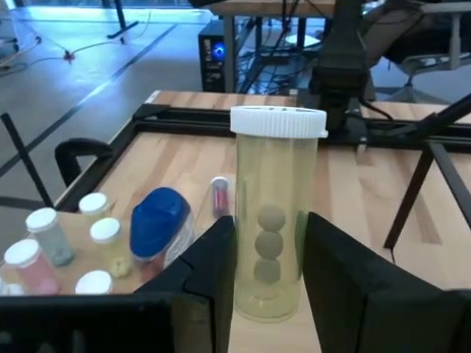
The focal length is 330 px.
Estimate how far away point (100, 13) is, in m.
4.549
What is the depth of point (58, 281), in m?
0.326
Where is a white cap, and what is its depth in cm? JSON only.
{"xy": [277, 122], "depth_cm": 8.2}
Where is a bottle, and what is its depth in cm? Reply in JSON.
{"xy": [42, 221], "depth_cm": 30.9}
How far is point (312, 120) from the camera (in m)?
0.083
